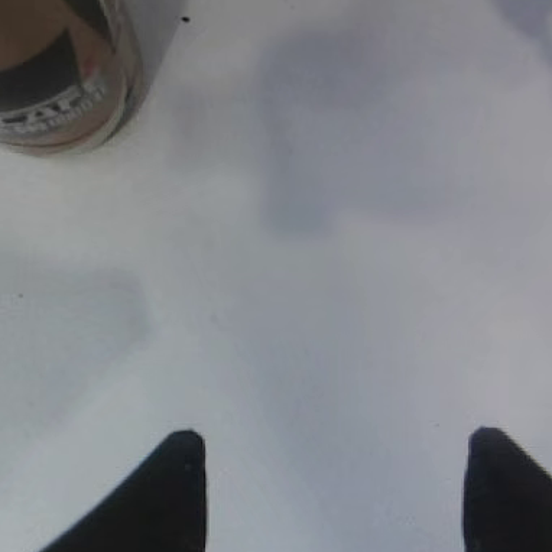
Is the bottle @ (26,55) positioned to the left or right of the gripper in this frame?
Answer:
Left
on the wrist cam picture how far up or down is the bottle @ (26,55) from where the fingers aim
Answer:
Up by 6.6 centimeters
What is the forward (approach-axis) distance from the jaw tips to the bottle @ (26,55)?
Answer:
5.3 centimeters
